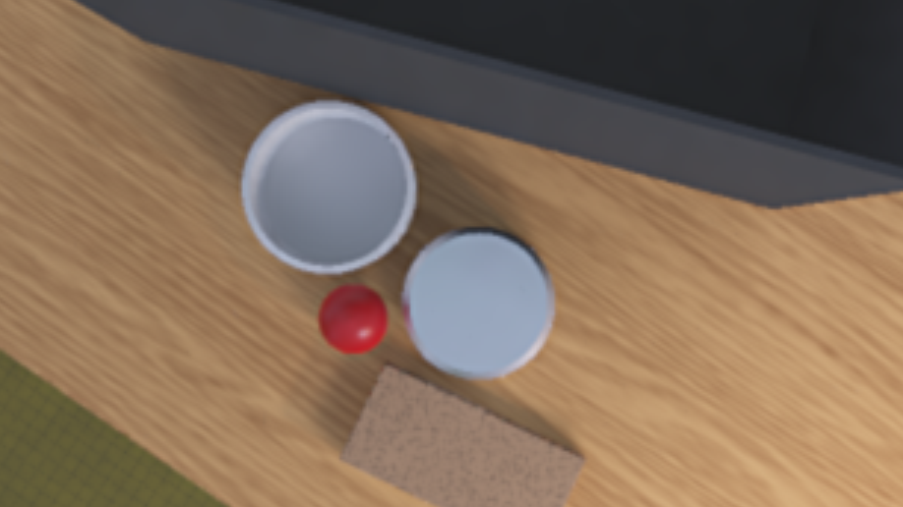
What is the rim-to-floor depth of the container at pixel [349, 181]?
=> Approximately 4.3 cm.
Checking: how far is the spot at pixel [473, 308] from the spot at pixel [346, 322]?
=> Approximately 7.0 cm.
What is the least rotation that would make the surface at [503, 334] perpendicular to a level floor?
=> Approximately 90 degrees.
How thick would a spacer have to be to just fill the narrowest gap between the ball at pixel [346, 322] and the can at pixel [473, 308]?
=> Approximately 0.9 cm.
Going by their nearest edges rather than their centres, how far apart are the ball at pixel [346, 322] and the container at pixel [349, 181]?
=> Approximately 0.8 cm.
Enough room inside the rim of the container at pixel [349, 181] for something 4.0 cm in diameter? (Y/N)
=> Y.
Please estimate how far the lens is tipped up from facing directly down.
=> Approximately 2 degrees.
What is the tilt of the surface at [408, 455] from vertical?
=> Approximately 90 degrees.
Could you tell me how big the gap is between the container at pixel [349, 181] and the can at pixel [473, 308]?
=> Approximately 1.5 cm.
